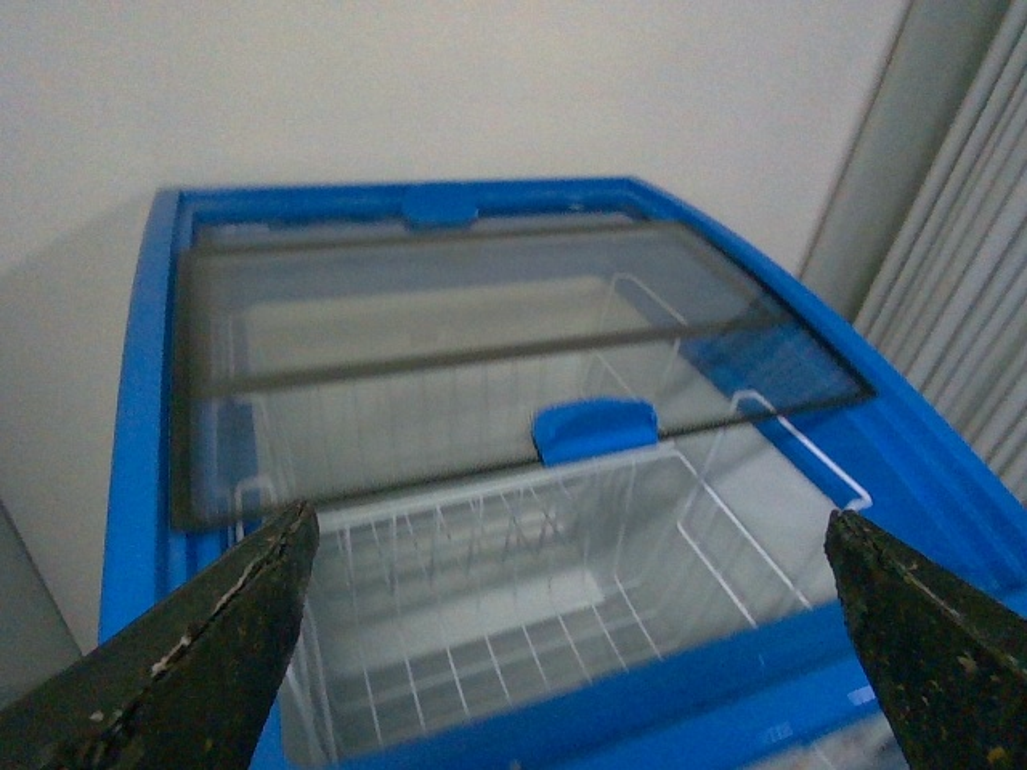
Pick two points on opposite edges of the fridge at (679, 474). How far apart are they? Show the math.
True size ≈ 52.6 cm
Endpoints: (113, 474), (990, 474)
Size in pixels = 990 - 113 = 877 px
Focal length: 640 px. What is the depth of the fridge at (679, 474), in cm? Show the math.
Distance = focal length · true size / size in pixels = 640 · 52.6 / 877 = 38.4 cm
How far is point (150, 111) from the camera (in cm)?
49.9
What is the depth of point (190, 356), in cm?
38.5
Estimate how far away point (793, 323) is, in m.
0.532
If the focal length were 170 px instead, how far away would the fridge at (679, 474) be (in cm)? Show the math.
Distance = focal length · true size / size in pixels = 170 · 52.6 / 877 = 10.2 cm
